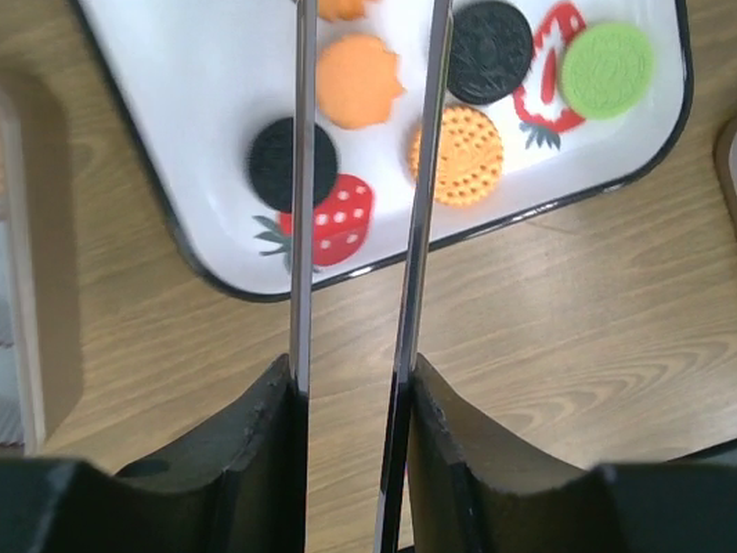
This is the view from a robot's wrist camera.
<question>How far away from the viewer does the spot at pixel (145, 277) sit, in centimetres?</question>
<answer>28.8 centimetres</answer>
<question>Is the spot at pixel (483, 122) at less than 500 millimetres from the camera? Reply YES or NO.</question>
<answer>YES</answer>
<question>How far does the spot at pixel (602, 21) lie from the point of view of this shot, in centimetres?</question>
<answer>27.1 centimetres</answer>
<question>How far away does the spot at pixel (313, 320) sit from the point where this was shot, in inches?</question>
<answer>12.0 inches</answer>
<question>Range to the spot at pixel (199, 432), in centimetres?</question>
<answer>9.0 centimetres</answer>
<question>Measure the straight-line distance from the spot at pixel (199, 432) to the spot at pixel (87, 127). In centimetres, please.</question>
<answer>22.9 centimetres</answer>
